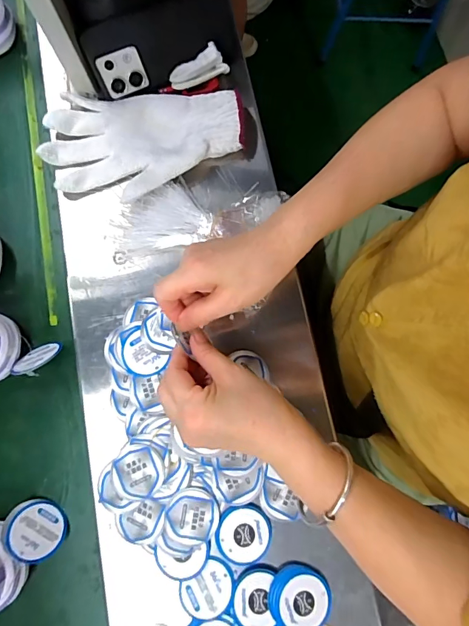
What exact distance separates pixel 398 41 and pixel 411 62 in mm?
100

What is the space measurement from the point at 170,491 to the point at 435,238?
1.049 feet

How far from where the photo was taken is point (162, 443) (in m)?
0.40

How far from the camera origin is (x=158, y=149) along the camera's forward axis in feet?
1.41

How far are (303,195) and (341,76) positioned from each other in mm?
1304

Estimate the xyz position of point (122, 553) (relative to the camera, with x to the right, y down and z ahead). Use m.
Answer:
(-0.100, 0.214, 0.398)

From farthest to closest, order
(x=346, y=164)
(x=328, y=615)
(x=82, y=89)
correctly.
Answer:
1. (x=82, y=89)
2. (x=328, y=615)
3. (x=346, y=164)

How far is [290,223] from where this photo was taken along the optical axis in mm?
311

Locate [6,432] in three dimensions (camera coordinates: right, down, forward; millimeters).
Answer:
(-231, 118, 438)

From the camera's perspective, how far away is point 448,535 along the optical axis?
0.33m

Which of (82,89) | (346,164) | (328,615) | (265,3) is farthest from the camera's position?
(265,3)

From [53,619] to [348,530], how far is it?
294 mm

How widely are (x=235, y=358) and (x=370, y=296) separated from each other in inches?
5.63

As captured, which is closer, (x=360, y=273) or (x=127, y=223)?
(x=127, y=223)

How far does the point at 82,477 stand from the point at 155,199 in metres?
0.29

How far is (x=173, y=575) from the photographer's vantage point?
39.3 centimetres

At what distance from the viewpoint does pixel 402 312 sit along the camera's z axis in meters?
0.33

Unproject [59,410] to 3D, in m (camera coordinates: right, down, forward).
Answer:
(-0.181, 0.098, 0.442)

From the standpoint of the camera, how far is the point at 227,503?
39.5cm

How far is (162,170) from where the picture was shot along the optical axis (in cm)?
41.5

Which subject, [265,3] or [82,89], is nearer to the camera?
[82,89]

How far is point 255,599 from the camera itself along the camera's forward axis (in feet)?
1.27

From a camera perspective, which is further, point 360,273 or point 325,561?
point 360,273
